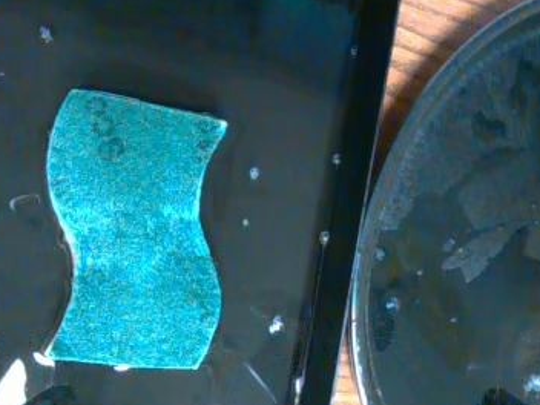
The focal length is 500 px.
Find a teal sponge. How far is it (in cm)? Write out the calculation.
Position in the image: (135, 230)
Endpoints: (130, 367), (137, 100)
Apparent size = sqrt((137 - 130)^2 + (367 - 100)^2) = 267 px
Physical size: about 12.8 cm
Depth = focal length * physical size / apparent size = 500 * 12.8 / 267 = 24.0 cm
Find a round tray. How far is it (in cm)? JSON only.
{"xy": [457, 192], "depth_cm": 28.0}
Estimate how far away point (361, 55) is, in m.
0.26
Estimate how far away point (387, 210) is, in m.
0.27
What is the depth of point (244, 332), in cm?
25.8
